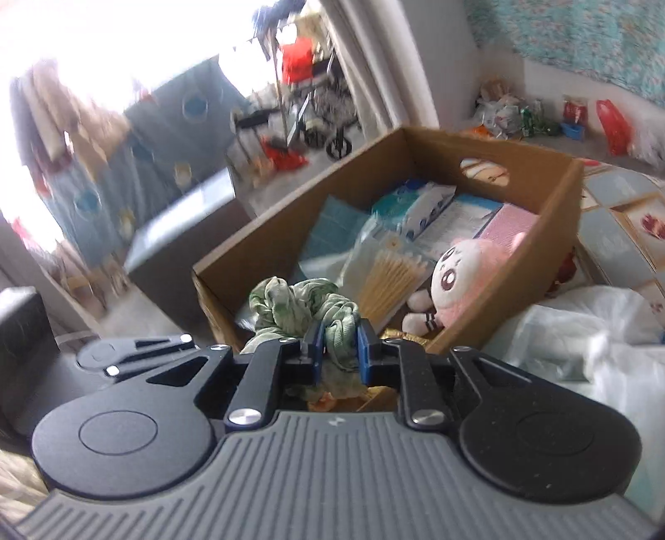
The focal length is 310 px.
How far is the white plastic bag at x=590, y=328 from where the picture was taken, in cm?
15cm.

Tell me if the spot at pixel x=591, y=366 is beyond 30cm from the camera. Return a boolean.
False

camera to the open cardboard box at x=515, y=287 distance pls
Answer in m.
0.21m.

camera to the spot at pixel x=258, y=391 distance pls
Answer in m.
0.07m.

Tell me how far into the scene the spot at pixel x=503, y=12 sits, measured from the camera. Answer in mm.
1195mm.

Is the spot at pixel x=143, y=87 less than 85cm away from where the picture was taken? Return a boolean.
False

